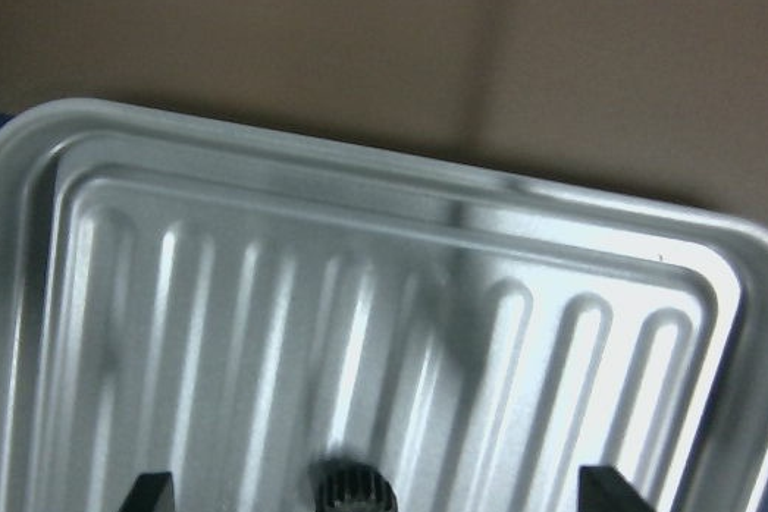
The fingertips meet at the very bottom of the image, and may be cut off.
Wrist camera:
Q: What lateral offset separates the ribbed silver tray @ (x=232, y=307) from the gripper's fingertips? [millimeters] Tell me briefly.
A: Best guess: 34 mm to the left.
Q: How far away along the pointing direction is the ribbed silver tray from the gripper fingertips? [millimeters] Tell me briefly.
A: I'd say 11 mm.
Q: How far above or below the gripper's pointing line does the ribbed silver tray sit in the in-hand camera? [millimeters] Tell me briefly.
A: About 42 mm up.
